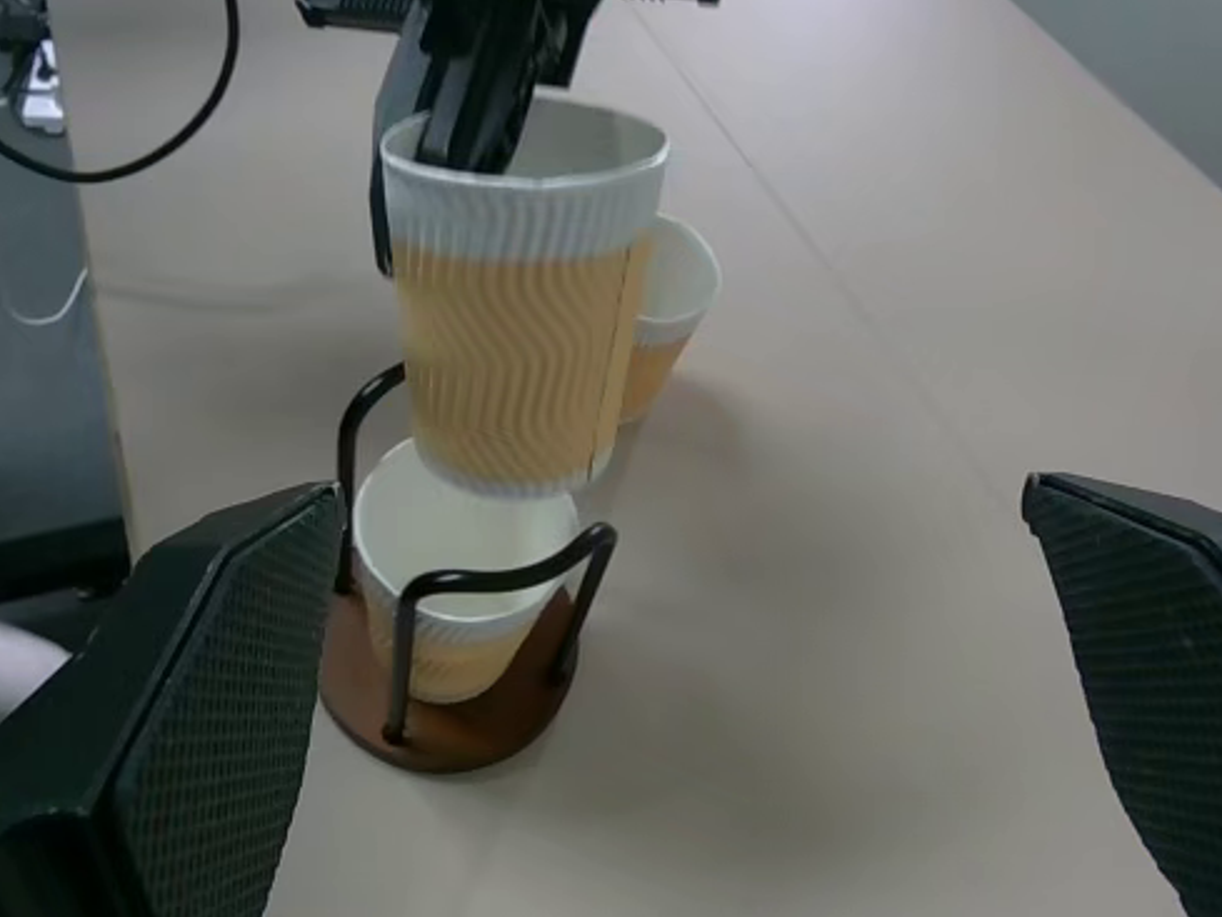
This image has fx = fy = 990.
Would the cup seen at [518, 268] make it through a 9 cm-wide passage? yes
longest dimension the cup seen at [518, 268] Estimated 10 cm.
